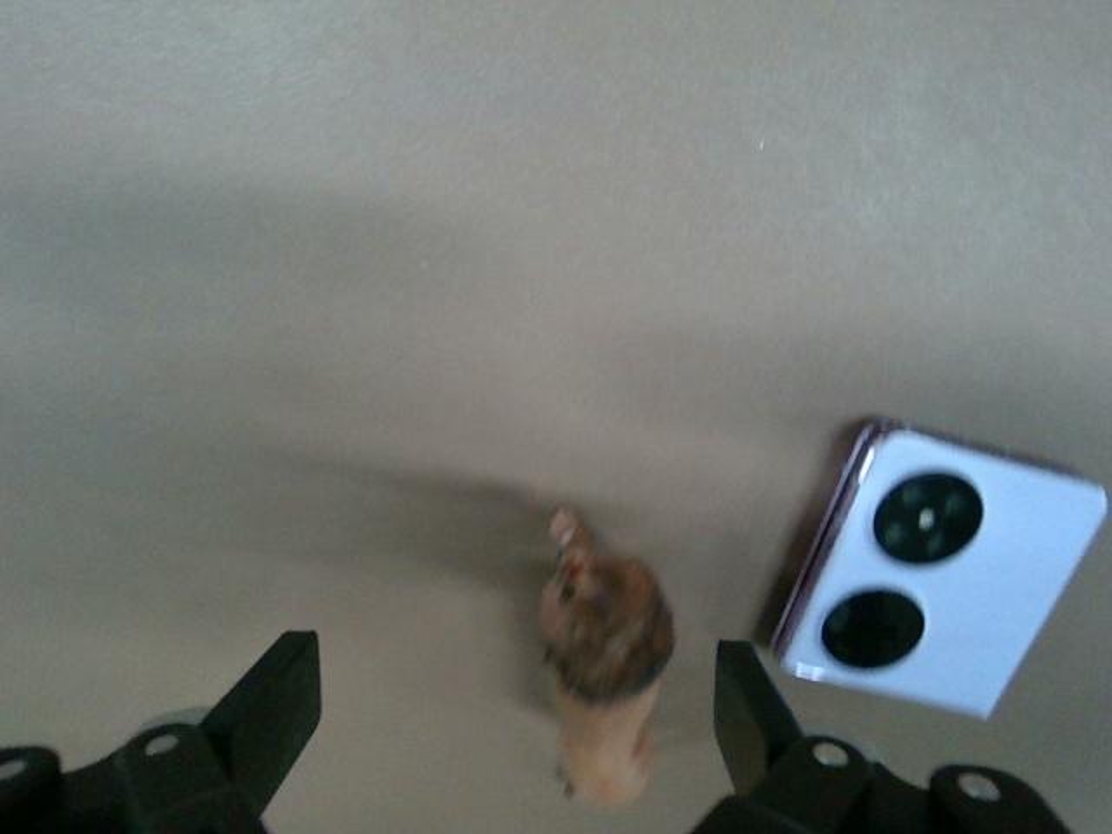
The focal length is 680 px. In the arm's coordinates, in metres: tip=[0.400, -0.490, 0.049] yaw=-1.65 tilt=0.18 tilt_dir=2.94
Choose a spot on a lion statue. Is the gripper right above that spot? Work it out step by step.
Lion statue: at (603, 652)
Spot straight below the gripper: (532, 574)
Error right in the picture ~ 0.021 m
Error up in the picture ~ 0.002 m
Picture right, in the arm's axes = (cos(yaw), sin(yaw)) = (cos(-1.65), sin(-1.65)) = (-0.079, -0.997)
Picture up, in the arm's axes = (-sin(yaw), cos(yaw)) = (0.997, -0.079)
Move = error right * picture right + error up * picture up = 0.021 * (-0.079, -0.997) + 0.002 * (0.997, -0.079) = (0.000, -0.021) m
New position = tip + move = (0.400, -0.490) + (0.000, -0.021) = (0.400, -0.511) m
Distance to move = sqrt(0.000**2 + (-0.021)**2) = 0.021 m
Lined up (within 0.02 m)? 0.021 >= 0.02, so no
